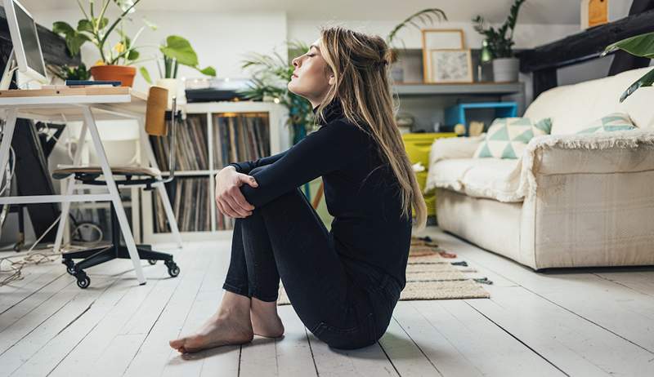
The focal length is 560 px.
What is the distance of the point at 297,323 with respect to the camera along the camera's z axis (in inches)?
67.5

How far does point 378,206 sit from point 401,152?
17 centimetres

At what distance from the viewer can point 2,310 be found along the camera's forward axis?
6.47 ft

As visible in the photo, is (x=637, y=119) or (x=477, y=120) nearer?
(x=637, y=119)

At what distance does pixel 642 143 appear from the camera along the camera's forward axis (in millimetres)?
2180

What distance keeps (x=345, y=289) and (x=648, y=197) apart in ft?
5.24

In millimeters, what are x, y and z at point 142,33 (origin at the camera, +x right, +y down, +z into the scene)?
(-1355, -1138, 4109)

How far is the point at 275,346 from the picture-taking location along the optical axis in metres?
1.49

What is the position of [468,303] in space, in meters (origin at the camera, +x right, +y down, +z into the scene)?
(0.49, 0.39, 1.92)

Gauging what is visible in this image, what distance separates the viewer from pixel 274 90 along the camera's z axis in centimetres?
376

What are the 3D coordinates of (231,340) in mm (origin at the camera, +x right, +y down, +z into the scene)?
(-248, 397, 1457)

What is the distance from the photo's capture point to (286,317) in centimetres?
179

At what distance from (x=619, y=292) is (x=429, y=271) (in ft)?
2.44

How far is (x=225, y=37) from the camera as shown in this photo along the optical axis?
13.8 ft

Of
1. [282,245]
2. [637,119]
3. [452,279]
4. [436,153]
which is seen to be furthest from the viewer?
[436,153]

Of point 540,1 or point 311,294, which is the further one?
point 540,1

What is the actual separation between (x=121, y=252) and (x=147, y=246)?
328 millimetres

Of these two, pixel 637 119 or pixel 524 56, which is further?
pixel 524 56

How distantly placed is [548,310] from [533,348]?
1.34ft

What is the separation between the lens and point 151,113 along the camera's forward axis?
255 centimetres

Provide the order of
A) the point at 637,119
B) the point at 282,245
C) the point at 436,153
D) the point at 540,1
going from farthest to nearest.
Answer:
the point at 540,1, the point at 436,153, the point at 637,119, the point at 282,245

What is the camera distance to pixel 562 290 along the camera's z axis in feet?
6.72

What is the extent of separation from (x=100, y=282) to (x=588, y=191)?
2.07 m
